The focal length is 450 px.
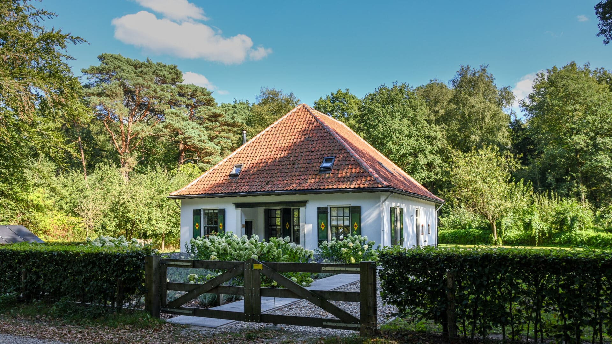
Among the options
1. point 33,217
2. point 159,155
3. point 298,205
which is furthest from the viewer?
point 159,155

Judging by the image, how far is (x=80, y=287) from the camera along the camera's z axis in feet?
25.5

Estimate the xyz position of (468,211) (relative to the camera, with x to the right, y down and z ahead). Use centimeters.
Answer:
(1092, 265, 3028)

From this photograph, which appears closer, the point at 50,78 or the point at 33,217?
the point at 50,78

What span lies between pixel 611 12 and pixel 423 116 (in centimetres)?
2595

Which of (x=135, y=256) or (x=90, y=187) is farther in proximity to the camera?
(x=90, y=187)

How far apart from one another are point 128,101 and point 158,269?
30.1m

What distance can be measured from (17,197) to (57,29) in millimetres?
10096

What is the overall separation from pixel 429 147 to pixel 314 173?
20409mm

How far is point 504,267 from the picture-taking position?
5223 mm

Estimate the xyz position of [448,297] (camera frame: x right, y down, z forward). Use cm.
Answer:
(176, 155, 556)

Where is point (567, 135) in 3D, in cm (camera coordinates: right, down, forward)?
(2011, -278, 3450)

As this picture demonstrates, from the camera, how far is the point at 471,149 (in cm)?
3559

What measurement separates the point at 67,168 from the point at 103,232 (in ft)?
31.0

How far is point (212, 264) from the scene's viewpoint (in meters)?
6.98

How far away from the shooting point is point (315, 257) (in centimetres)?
1541

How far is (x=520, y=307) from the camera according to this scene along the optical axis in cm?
530

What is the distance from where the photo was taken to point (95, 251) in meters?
7.72

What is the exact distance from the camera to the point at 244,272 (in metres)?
6.69

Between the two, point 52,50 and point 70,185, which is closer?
point 52,50

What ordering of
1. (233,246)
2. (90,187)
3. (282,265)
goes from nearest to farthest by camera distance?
(282,265) < (233,246) < (90,187)

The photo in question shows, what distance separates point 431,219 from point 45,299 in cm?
1932

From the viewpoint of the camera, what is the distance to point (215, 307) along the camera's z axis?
7996 millimetres
